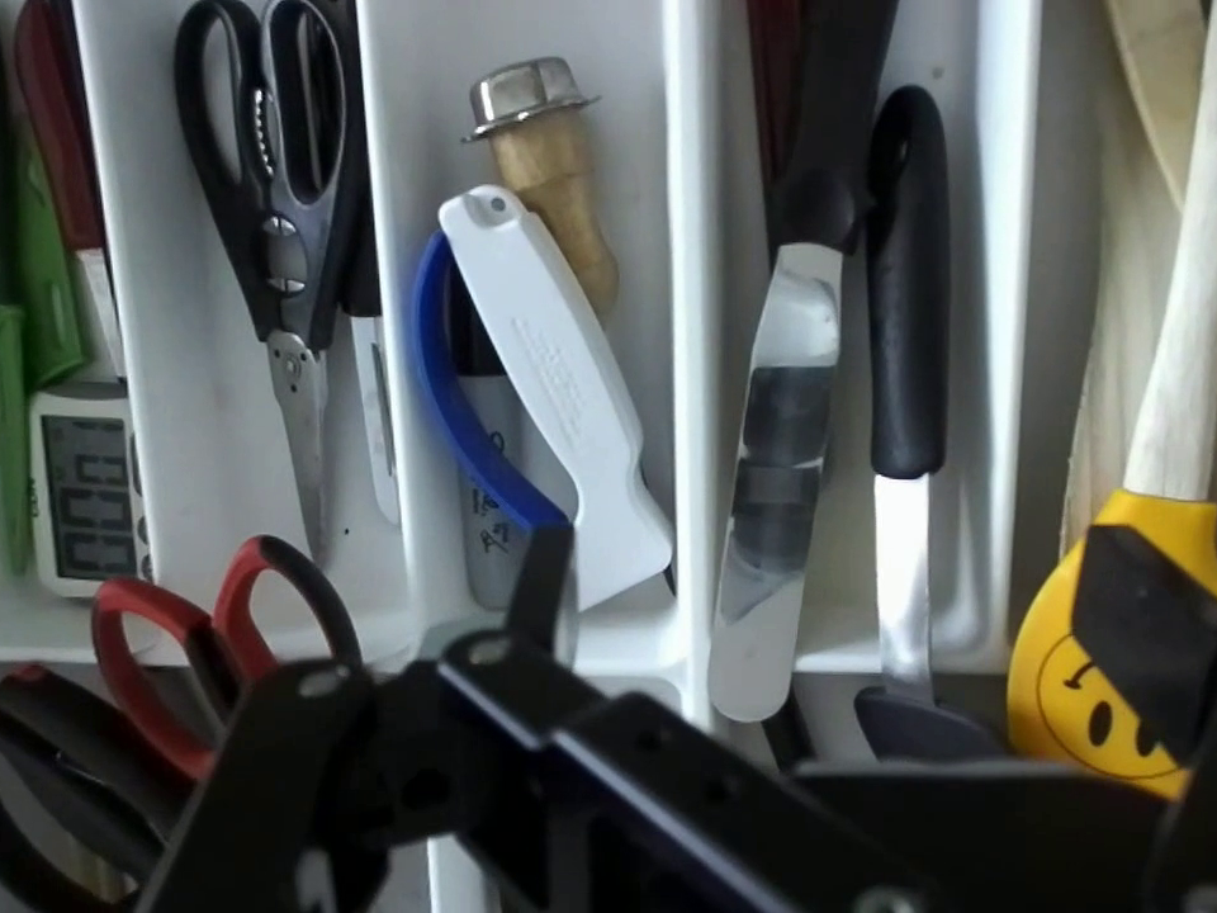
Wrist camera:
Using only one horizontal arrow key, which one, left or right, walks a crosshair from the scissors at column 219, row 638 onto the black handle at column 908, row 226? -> right
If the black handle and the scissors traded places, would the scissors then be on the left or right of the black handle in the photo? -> right
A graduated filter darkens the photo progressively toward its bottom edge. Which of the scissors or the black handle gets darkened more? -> the scissors
